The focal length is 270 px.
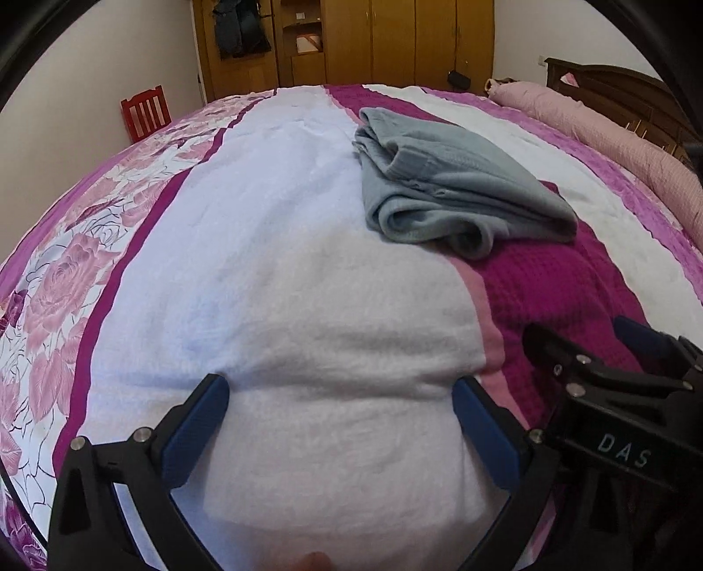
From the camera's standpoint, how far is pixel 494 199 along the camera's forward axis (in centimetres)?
14.6

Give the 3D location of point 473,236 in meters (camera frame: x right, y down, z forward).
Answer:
(0.079, -0.038, 0.142)

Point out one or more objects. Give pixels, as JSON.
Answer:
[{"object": "dark wooden headboard", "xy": [623, 88]}]

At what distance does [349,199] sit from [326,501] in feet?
0.601

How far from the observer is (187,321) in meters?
0.121

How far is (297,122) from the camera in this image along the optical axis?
0.368m

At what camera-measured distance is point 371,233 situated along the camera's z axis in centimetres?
16.0

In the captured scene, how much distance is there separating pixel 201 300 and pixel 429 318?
11.4 cm

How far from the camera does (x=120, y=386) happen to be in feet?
0.314

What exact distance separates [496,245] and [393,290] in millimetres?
86

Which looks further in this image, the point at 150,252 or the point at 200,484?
the point at 150,252

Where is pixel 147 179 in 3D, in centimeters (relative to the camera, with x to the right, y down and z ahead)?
(-24.7, -15.7, 25.7)

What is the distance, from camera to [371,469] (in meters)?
0.079

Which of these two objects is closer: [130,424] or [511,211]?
[130,424]

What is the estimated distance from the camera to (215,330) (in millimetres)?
117

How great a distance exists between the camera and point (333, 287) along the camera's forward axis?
133mm

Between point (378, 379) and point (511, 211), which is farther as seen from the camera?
point (511, 211)

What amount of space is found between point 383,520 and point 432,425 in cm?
3.9
